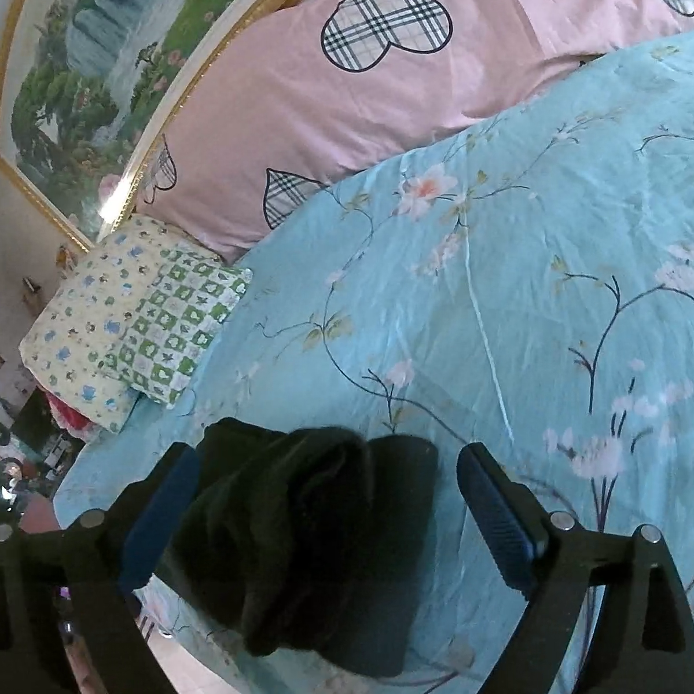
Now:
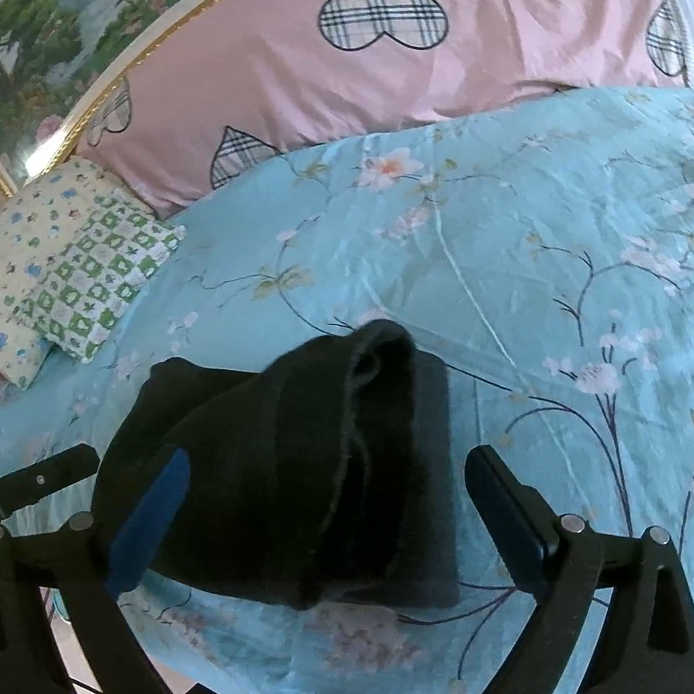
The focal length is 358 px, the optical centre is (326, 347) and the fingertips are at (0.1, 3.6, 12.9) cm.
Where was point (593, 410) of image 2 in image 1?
[584, 499]
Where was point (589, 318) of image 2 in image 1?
[605, 372]
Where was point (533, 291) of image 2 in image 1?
[549, 337]
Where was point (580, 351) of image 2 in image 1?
[586, 420]
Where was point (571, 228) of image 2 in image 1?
[600, 244]
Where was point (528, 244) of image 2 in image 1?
[552, 273]
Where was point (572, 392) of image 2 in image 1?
[566, 474]
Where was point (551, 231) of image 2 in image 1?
[578, 251]
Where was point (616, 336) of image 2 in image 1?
[633, 398]
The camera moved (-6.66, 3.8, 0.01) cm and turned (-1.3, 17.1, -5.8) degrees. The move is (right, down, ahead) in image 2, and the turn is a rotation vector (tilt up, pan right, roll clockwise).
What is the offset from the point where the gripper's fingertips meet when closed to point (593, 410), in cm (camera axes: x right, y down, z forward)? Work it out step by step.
Match in image 1: (584, 499)
Lens distortion: too large to triangulate
Depth by eye ~ 13.6 cm
Right of the camera ~ 13.0 cm
Down from the camera ~ 3.0 cm
From the fingertips = (right, down, depth) - fingertips = (13.0, 3.0, 13.6) - (0.1, 3.6, 12.9) = (12.9, -0.6, 0.7) cm
If I closed now, would that point be between the fingertips? no
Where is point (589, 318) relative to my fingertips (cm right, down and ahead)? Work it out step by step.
Match in image 1: (605, 372)
Lens distortion: too large to triangulate
Depth by eye ~ 16.9 cm
Right of the camera ~ 15.6 cm
Down from the camera ~ -1.8 cm
From the fingertips = (right, down, depth) - fingertips = (15.6, -1.8, 16.9) - (0.1, 3.6, 12.9) = (15.5, -5.4, 4.0) cm
If I closed now, would that point be between the fingertips? no
